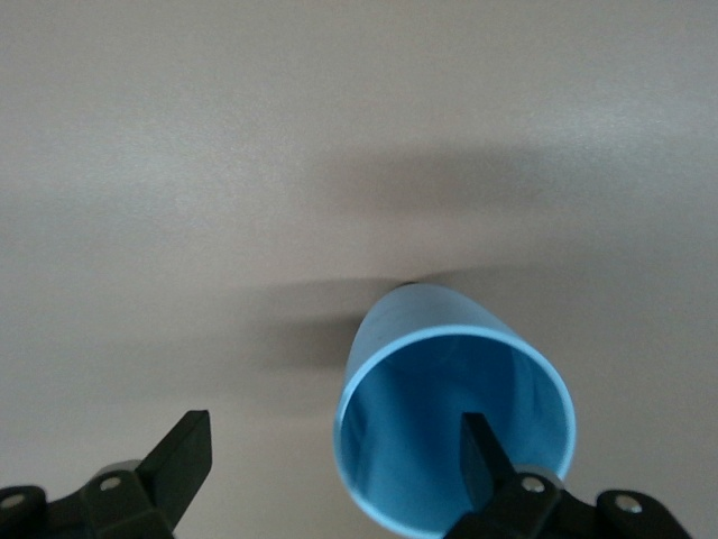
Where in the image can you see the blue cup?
(454, 410)

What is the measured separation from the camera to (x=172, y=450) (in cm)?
12.2

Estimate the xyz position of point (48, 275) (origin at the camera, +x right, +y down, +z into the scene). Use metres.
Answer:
(-0.163, 0.001, 0.224)

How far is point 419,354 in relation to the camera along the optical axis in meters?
0.23

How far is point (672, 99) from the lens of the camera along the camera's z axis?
211 millimetres

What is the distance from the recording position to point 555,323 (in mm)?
236

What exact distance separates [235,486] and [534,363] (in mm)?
190

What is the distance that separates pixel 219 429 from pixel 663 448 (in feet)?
0.85

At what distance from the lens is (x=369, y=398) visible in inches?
7.83

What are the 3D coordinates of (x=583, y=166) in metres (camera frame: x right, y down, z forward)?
(0.111, -0.054, 0.218)

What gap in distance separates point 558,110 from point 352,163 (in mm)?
104

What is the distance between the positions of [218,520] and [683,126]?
33.4 cm

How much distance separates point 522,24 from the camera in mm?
202

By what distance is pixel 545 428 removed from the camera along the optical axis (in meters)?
0.16

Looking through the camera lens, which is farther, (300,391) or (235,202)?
(300,391)

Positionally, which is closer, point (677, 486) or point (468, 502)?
point (468, 502)

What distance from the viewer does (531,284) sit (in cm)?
23.1
